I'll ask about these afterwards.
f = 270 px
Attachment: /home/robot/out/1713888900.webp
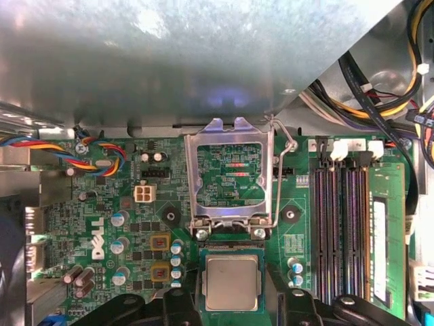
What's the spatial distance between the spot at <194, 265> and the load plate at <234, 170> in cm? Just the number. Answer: 6
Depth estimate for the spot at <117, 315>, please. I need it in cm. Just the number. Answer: 9
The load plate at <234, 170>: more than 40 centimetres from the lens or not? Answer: no
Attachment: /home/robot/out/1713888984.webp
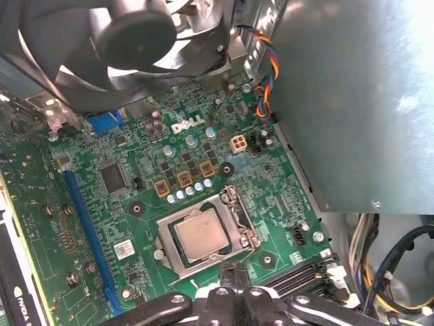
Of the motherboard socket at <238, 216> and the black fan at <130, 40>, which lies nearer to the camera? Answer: black fan
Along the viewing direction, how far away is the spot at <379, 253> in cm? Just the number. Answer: 22
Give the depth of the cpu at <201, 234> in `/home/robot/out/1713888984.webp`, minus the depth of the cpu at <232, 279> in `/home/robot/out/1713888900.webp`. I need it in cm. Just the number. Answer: 5
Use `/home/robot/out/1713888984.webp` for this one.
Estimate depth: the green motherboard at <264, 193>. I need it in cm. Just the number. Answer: 21
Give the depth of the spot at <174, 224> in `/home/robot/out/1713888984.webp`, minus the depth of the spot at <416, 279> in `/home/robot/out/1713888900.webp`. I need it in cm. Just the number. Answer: 5
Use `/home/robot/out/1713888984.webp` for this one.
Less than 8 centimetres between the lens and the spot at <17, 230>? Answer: no
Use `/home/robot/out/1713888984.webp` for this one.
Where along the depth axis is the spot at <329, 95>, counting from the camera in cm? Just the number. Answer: 15
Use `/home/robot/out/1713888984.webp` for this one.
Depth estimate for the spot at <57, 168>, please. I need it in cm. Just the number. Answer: 19
